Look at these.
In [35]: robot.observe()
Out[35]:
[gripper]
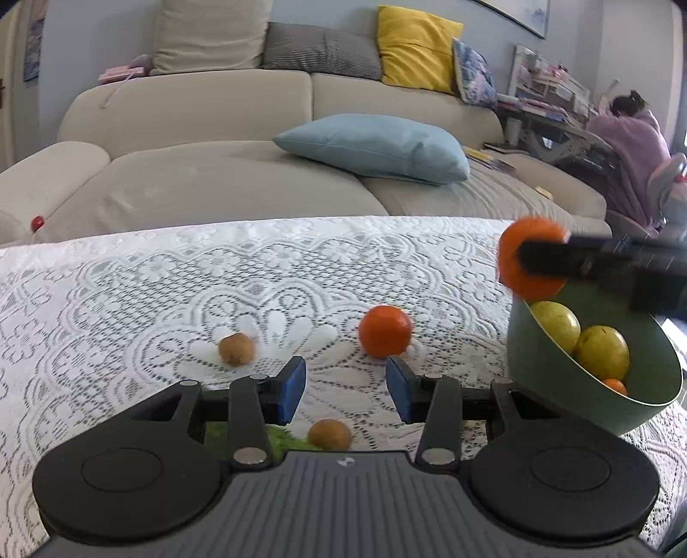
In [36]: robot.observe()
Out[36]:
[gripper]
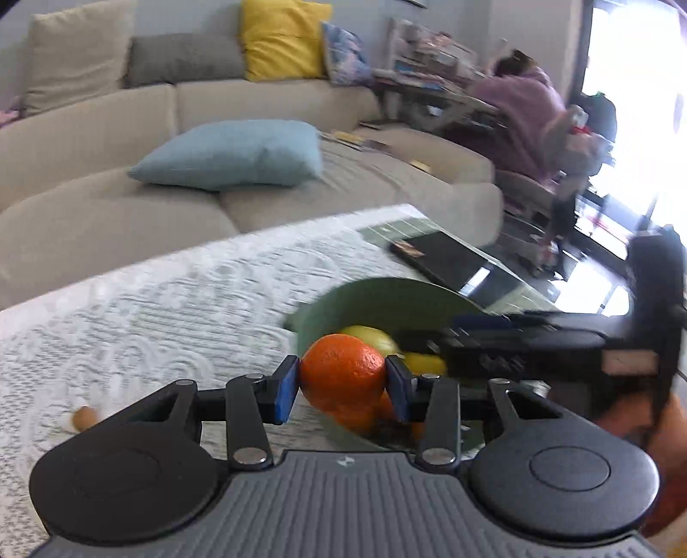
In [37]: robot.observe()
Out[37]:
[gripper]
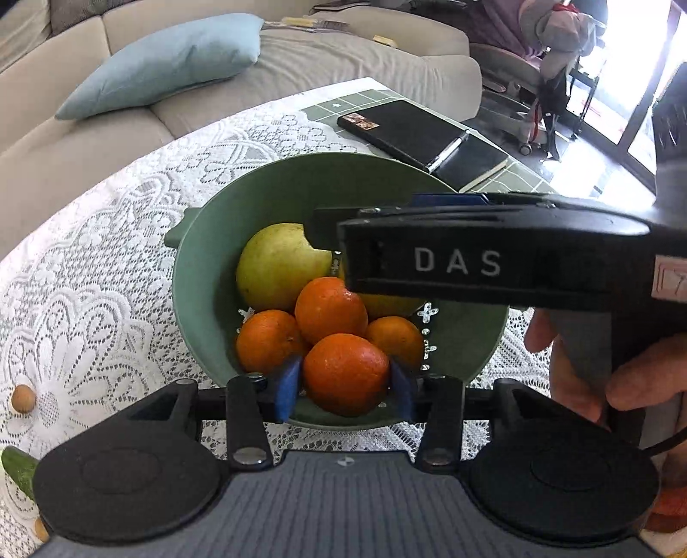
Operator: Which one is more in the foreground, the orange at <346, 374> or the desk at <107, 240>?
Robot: The orange
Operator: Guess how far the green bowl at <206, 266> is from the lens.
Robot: 19.2 centimeters
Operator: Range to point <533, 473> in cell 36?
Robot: 4.9 centimeters
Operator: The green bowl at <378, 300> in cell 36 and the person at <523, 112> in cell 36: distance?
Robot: 134.4 centimeters
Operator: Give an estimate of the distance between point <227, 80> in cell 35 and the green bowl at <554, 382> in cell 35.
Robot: 121.7 centimeters
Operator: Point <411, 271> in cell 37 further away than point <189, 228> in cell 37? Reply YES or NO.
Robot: NO
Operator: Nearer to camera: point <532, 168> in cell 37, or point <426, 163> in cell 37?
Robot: Point <426, 163> in cell 37
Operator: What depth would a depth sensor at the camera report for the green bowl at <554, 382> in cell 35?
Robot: 17.7 centimeters
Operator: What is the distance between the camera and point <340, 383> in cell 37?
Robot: 12.2 centimeters
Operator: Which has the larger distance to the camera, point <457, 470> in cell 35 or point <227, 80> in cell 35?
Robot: Point <227, 80> in cell 35
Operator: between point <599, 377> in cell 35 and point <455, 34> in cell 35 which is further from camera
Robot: Point <455, 34> in cell 35
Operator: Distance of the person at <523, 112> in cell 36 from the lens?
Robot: 110.5 centimeters
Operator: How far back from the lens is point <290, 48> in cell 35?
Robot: 95.3 centimeters
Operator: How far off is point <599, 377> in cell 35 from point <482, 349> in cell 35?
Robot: 12.4 centimeters
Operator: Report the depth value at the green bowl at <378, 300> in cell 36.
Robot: 32.5 centimeters
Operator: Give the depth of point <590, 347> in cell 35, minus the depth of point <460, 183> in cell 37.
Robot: -10.3 centimeters
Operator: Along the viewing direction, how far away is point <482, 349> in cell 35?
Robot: 28.1 centimeters
